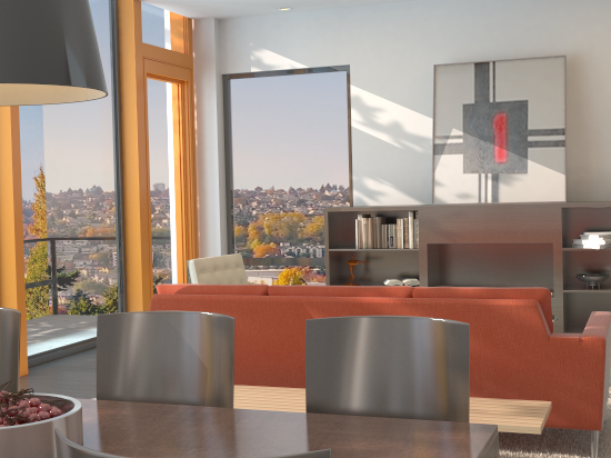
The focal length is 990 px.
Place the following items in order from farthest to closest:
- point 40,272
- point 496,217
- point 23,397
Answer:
point 496,217, point 40,272, point 23,397

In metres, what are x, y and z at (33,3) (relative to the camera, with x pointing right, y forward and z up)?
(-0.62, 2.23, 0.52)

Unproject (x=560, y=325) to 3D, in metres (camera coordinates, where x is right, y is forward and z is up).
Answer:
(2.20, 8.66, -0.83)

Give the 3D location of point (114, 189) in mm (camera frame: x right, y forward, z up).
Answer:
(-1765, 9041, 365)

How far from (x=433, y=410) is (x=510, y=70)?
687 cm

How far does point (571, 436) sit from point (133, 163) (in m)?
5.19

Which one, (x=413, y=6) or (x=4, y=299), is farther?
(x=413, y=6)

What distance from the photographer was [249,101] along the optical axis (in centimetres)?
1031

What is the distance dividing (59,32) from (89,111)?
21.4 feet

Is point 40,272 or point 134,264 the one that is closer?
point 40,272

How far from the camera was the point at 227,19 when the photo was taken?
404 inches

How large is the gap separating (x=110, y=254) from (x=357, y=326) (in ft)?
20.8

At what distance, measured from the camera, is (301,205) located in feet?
33.4

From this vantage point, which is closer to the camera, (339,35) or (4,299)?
(4,299)

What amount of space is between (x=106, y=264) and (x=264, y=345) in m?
4.10

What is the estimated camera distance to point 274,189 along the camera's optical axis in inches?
404

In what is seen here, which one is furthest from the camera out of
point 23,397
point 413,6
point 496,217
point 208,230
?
point 208,230

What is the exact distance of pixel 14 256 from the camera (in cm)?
725

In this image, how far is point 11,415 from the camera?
7.90ft

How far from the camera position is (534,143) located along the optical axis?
9053 mm

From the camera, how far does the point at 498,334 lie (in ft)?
15.4

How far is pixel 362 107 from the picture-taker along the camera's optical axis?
9840 mm

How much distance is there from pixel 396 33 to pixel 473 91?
1.01 meters
